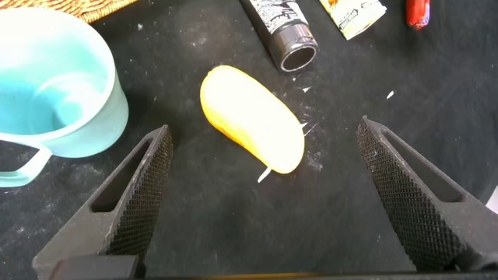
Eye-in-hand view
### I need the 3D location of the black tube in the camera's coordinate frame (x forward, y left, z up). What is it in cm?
(26.8, -3.4, 13.3)

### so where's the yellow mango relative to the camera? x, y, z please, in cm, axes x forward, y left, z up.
(22.2, -0.2, 2.3)

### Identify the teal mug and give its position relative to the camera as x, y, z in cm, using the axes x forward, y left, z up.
(22.1, 15.9, 3.1)

